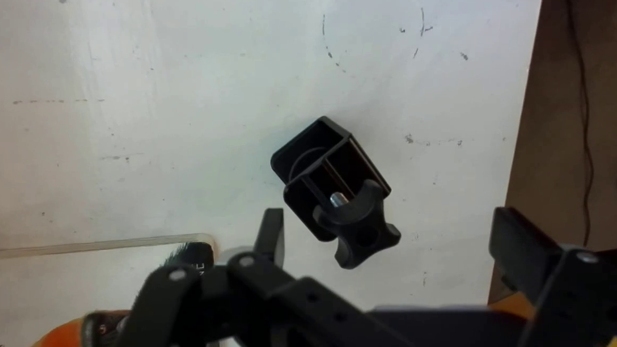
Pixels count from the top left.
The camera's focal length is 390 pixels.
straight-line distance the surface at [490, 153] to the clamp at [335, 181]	16.7 cm
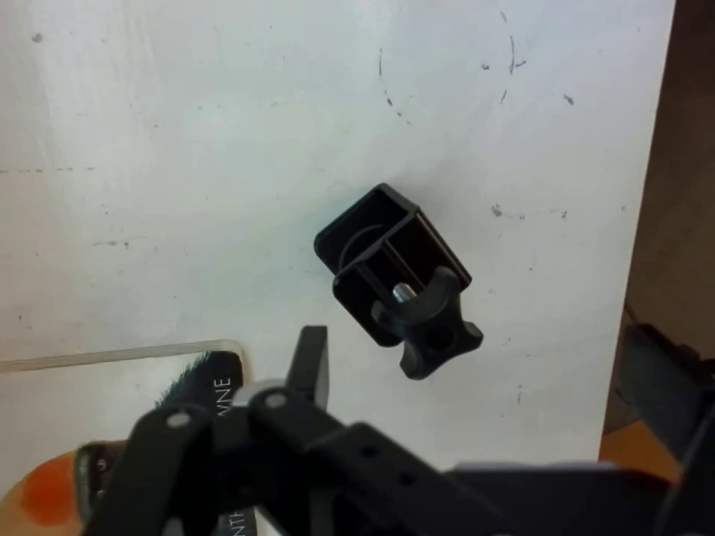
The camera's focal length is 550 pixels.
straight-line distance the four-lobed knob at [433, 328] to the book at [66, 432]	22.2 cm
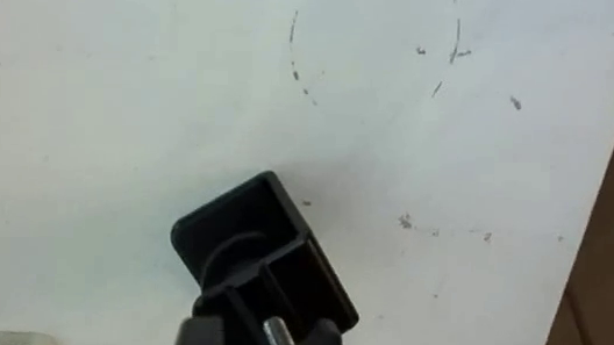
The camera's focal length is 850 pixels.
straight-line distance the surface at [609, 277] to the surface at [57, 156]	144.5 cm
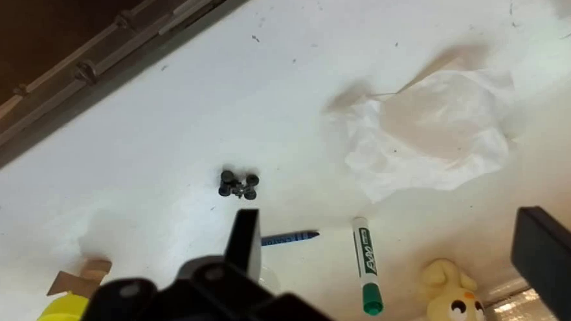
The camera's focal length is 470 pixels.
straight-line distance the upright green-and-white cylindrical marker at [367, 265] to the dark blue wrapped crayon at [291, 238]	10.2 cm
